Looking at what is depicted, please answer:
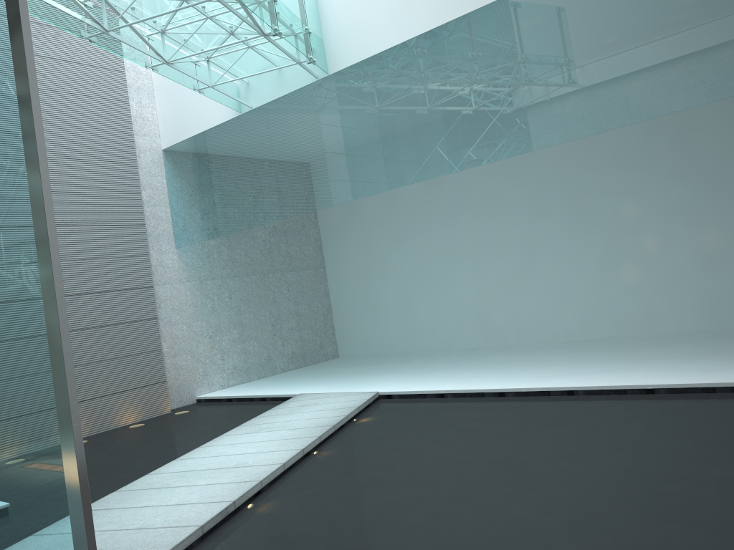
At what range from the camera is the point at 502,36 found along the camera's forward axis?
14.2 ft

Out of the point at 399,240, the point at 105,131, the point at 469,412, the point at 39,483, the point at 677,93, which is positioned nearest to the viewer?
the point at 39,483

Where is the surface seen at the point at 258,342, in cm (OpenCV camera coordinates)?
(-127, 105, 742)

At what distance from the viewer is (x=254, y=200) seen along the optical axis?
5.95m

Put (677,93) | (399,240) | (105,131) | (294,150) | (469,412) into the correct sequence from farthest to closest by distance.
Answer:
(399,240)
(105,131)
(294,150)
(469,412)
(677,93)

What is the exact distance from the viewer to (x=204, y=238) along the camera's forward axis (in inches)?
253

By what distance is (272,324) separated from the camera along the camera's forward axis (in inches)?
300

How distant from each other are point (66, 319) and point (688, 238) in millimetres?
5405

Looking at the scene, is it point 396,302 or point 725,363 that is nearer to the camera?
point 725,363

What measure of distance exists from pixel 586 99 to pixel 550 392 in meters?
1.92

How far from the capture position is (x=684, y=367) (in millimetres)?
4214

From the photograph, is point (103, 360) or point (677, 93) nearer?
point (677, 93)

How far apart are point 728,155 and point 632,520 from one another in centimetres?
447

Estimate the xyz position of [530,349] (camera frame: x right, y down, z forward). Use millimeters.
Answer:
(1620, 956, 6312)

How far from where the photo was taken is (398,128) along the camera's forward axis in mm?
4897

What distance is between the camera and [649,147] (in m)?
5.94

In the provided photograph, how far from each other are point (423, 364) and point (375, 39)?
3.19 meters

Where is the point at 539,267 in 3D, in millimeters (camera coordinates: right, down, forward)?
(1807, 152, 6659)

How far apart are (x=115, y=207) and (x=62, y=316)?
171 inches

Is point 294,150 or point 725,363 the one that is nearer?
point 725,363

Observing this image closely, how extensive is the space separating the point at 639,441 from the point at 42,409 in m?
2.51

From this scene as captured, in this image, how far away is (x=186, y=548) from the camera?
2.43 metres

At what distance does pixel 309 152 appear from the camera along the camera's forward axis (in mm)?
5488
